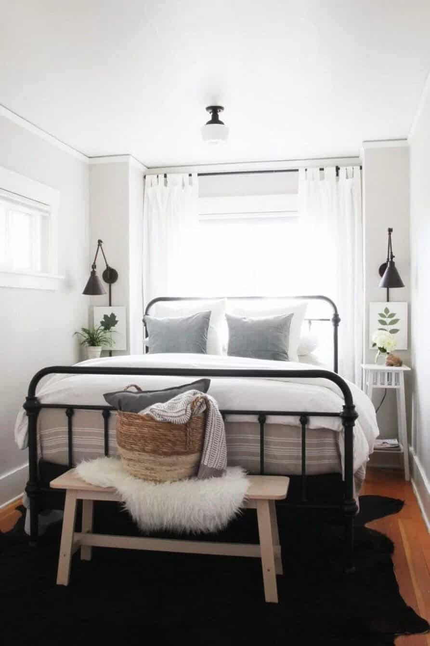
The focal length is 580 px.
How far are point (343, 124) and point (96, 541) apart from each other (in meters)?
2.99

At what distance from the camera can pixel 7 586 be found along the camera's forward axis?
2.28m

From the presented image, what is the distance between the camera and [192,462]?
7.20ft

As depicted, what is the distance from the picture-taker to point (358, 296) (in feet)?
14.8

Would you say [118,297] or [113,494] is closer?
[113,494]

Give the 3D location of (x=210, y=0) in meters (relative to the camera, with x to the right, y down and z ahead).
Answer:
(-0.02, -1.28, 2.30)

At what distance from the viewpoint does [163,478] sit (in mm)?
2158

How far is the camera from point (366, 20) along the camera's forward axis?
2.46 m

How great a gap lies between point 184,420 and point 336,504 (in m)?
0.79

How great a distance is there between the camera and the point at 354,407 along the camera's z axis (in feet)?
7.59

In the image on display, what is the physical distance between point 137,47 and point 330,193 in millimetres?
2333

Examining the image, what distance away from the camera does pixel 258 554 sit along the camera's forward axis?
219 centimetres

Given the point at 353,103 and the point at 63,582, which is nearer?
the point at 63,582

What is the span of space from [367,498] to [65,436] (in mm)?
1858

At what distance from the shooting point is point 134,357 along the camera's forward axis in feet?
10.4

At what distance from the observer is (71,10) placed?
2365 millimetres

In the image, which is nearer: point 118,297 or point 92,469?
point 92,469

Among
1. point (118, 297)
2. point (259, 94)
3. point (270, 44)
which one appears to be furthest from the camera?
point (118, 297)

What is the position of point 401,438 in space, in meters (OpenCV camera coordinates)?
(1.26, 0.78, 3.88)

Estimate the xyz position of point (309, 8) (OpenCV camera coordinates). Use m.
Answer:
(0.39, -1.29, 2.36)

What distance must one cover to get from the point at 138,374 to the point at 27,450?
1.67 meters

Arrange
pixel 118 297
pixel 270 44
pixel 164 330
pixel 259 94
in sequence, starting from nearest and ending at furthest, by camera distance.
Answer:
pixel 270 44 → pixel 259 94 → pixel 164 330 → pixel 118 297

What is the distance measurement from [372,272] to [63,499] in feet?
9.10
